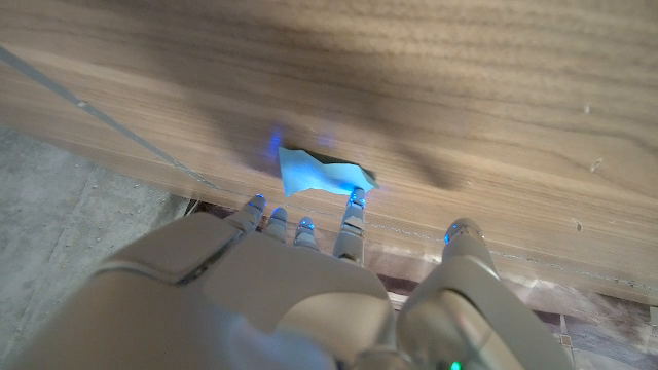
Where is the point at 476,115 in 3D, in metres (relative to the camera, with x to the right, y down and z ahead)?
(0.055, -0.027, 0.087)

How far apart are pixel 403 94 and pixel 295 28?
42 millimetres

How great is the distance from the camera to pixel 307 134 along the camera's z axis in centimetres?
12.9

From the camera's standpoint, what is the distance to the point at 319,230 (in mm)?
614

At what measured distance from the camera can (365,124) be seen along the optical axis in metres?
0.109

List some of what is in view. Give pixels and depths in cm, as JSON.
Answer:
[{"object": "small blue paper sticky note", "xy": [320, 172], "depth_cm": 16.1}]

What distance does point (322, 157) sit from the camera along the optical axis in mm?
156

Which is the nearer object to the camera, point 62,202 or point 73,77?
point 73,77

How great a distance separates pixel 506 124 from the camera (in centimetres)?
8.8

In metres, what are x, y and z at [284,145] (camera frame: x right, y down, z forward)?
(-0.032, -0.029, 0.151)

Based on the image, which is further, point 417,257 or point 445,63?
point 417,257

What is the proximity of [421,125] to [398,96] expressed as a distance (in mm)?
21

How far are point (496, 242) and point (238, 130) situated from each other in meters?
0.314

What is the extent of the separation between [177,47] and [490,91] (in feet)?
0.376

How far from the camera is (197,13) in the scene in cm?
7.2

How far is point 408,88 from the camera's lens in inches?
3.22

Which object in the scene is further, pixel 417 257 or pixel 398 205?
pixel 417 257

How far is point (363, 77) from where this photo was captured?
0.268 feet
